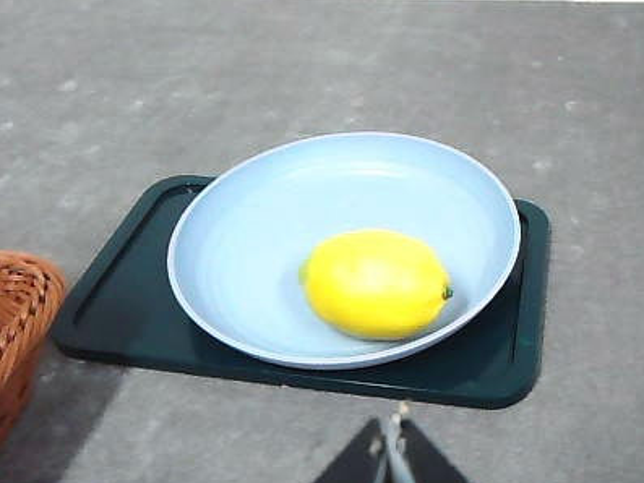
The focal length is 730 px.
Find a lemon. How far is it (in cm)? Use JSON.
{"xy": [377, 284], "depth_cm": 34.8}
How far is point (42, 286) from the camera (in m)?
0.347
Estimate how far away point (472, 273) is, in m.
0.406
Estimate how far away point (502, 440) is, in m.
0.342
